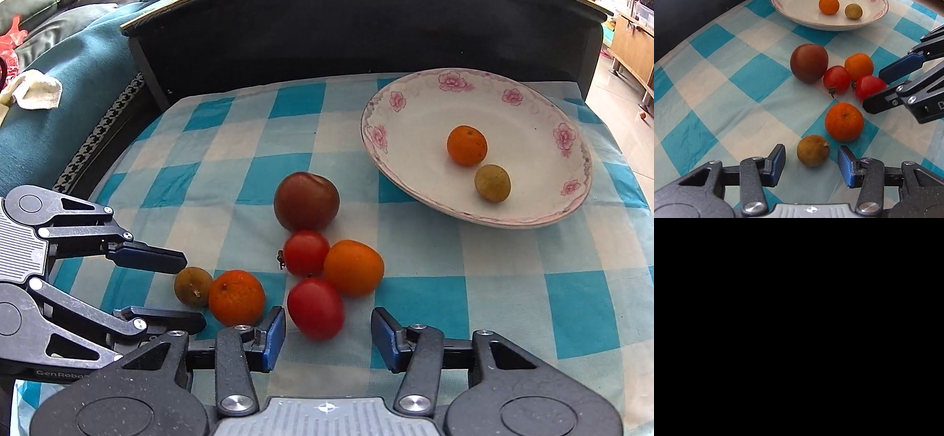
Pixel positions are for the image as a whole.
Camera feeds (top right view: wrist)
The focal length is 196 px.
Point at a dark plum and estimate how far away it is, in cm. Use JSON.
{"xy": [809, 63], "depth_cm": 18.9}
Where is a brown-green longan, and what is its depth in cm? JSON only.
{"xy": [853, 11], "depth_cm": 25.5}
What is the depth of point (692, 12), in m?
0.245
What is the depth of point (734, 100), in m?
0.197
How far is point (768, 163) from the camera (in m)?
0.106
